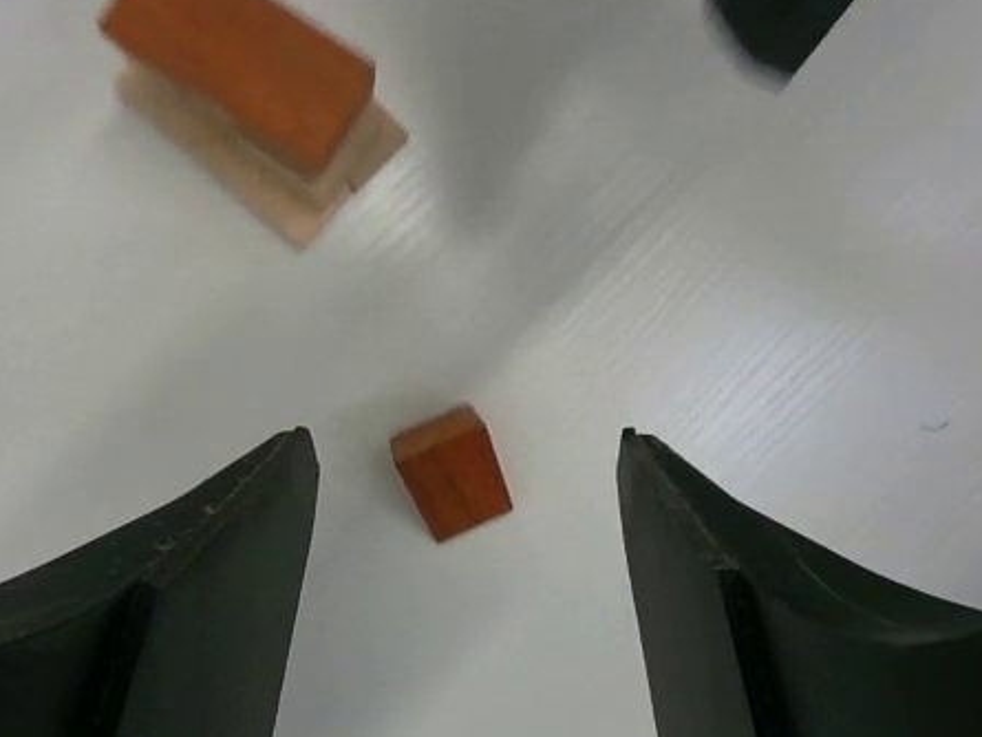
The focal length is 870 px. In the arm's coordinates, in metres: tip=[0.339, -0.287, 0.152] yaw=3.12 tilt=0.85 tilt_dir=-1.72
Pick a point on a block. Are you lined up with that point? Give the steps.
Block: at (444, 457)
Spot straight below the gripper: (417, 379)
Offset right in the picture ≈ 0.006 m
Offset up in the picture ≈ -0.022 m
Picture right, in the arm's axes = (cos(yaw), sin(yaw)) = (cos(3.12), sin(3.12)) = (-1.000, 0.022)
Picture up, in the arm's axes = (-sin(yaw), cos(yaw)) = (-0.022, -1.000)
Move = offset right × picture right + offset up × picture up = 0.006 × (-1.000, 0.022) + (-0.022) × (-0.022, -1.000) = (-0.006, 0.022) m
Goal = tip + move = (0.339, -0.287) + (-0.006, 0.022) = (0.333, -0.265) m
Length of the move = √((-0.006)² + 0.022²) = 0.023 m
Lined up (within 0.02 m)? 0.023 ≥ 0.02, so no
